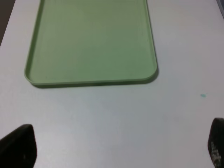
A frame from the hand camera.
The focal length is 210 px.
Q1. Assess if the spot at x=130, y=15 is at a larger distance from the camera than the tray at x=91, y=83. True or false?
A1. true

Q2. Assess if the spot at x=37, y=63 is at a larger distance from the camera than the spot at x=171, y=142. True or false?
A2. true

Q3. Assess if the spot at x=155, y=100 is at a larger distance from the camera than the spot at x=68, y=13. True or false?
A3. false

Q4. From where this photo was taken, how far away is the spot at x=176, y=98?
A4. 0.40 meters

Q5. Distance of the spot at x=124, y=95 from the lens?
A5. 0.41 meters

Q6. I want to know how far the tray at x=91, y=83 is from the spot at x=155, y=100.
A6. 0.13 meters

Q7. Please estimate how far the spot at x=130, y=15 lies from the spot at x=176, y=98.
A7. 0.24 meters

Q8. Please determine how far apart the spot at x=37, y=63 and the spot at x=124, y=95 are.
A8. 0.20 meters

